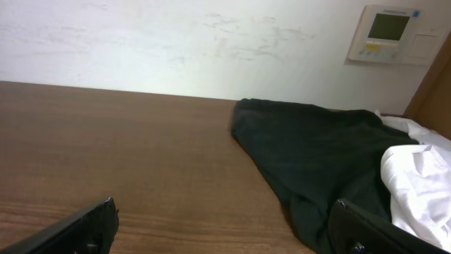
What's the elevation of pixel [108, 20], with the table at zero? It's 176 mm up.
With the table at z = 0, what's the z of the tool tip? The drop is 174 mm.
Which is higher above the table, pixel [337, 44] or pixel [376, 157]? Pixel [337, 44] is higher.
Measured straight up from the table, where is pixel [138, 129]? Its height is 0 mm.
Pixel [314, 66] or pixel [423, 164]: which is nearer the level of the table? It's pixel [423, 164].
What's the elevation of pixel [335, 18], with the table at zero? It's 227 mm up.
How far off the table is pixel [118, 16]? It's 186 mm up.
